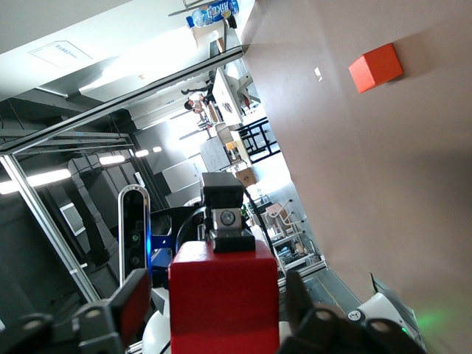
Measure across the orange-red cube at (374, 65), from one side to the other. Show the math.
Real span ≈ 5.2 cm
Opposite edges: (368, 51), (382, 83)
Span in pixels = sqrt((382 - 368)^2 + (83 - 51)^2) = 35 px
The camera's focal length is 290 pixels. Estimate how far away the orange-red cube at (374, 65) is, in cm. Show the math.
Distance from the camera = focal length * real span / span in pixels = 290 * 5.2 / 35 = 43.1 cm
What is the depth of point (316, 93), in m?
0.746
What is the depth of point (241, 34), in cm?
121.6
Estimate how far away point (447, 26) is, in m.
0.331
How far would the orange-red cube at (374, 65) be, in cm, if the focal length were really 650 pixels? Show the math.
Distance from the camera = focal length * real span / span in pixels = 650 * 5.2 / 35 = 96.6 cm
